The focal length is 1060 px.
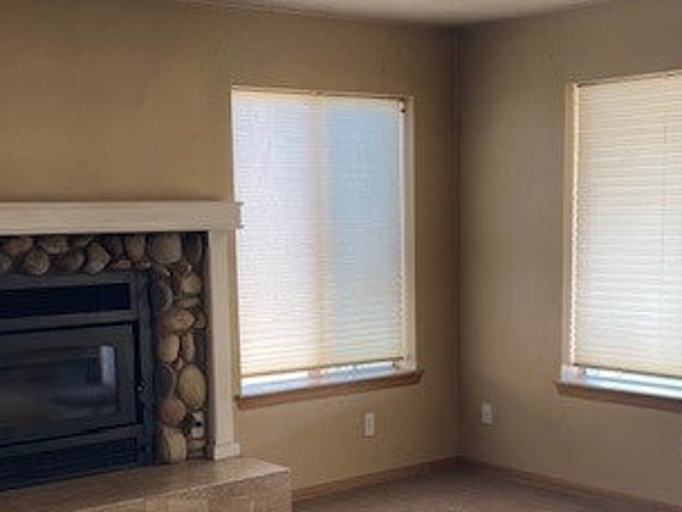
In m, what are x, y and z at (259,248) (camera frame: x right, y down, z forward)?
(-0.41, -0.04, 5.32)

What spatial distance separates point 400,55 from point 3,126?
2310 millimetres

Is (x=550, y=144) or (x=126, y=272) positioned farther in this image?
(x=550, y=144)

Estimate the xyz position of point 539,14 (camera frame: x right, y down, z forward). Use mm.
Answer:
(1012, -1228, 5623)

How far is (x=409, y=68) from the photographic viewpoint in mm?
5887

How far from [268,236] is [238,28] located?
3.34 ft

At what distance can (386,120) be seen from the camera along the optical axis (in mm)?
5870

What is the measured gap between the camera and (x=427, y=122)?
598 centimetres

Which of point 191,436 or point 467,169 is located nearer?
point 191,436

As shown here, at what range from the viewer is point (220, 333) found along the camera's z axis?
497 cm

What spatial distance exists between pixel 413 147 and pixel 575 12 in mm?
1076

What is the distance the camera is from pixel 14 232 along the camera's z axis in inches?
167

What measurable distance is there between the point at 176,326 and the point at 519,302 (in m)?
1.98

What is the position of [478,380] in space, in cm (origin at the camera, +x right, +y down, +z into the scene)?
(79, 71, 608)

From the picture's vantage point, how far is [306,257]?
217 inches

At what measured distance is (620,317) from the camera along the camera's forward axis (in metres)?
5.39

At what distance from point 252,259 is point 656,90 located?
2091 millimetres

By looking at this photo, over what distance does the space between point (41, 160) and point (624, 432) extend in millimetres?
3091

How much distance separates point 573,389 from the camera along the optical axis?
218 inches

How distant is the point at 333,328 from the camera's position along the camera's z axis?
5630 mm

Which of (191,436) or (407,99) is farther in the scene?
(407,99)
